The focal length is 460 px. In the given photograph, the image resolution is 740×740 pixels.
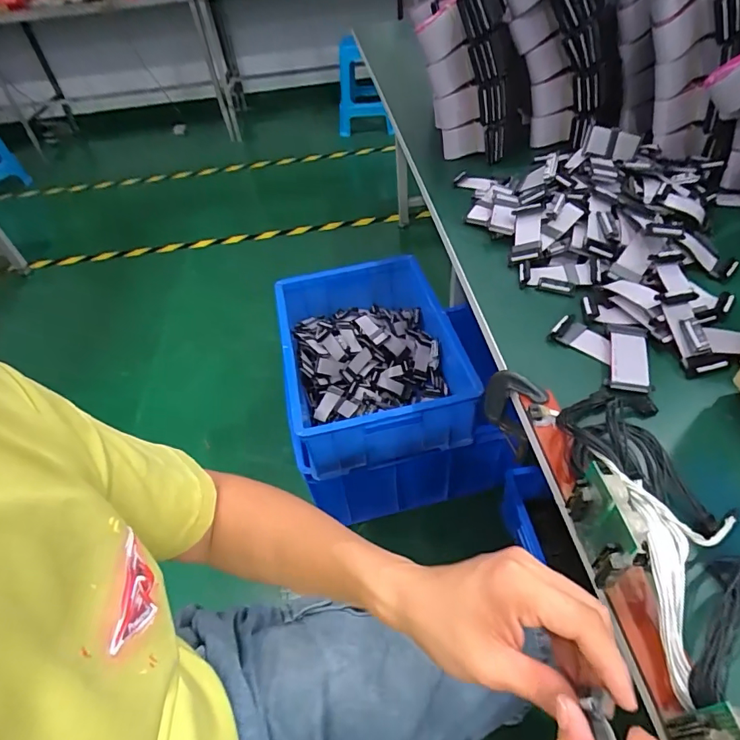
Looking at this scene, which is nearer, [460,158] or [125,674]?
[125,674]

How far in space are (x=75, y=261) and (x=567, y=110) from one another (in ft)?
7.704

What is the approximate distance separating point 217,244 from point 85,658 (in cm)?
232.8

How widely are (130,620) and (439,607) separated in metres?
0.184

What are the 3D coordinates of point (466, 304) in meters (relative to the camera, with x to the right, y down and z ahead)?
(0.253, -0.173, 1.213)

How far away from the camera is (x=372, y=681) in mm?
428

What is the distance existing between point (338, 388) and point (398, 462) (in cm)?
20.7

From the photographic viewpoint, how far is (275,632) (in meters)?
0.448

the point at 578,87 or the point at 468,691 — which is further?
the point at 578,87

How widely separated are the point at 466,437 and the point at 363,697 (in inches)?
23.28

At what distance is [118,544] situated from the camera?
28.5cm

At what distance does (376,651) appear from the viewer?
0.447m

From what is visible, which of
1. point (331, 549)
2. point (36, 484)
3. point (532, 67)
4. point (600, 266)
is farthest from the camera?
point (532, 67)

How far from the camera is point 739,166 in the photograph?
2.199ft

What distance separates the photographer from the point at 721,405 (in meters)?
0.437

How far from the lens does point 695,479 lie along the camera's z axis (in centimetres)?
39.2

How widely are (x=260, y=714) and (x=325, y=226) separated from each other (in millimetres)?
2234

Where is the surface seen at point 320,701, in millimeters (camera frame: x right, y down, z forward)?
(-43, 292, 406)

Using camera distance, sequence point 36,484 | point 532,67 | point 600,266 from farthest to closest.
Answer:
point 532,67, point 600,266, point 36,484

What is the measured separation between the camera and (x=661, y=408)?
0.436m

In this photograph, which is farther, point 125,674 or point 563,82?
point 563,82

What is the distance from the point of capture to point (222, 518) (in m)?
0.417

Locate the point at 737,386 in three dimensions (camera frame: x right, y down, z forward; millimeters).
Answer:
(350, 16, 440)
